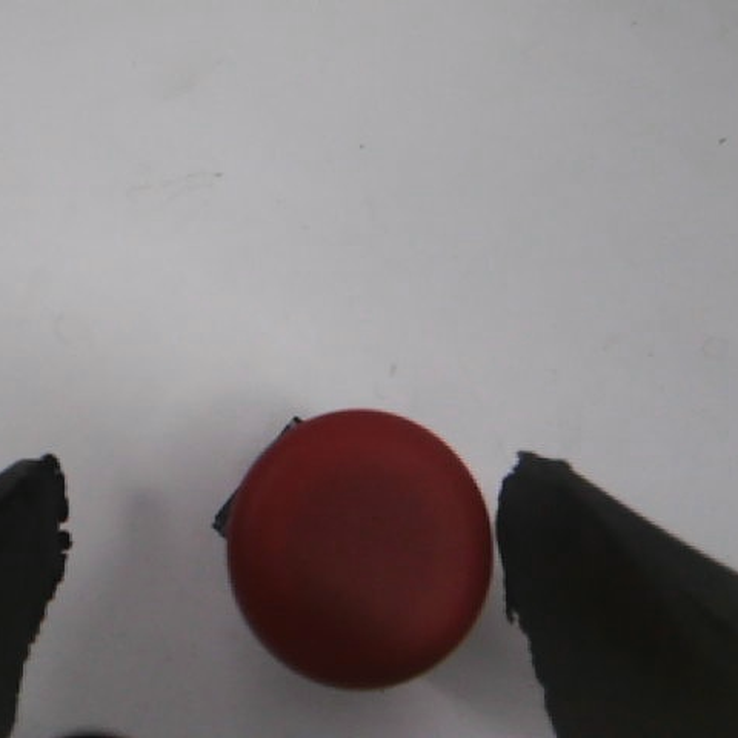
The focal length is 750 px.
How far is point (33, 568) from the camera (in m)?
0.110
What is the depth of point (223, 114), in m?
0.203
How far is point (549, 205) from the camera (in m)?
0.202
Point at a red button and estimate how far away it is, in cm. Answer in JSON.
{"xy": [359, 531], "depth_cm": 10.9}
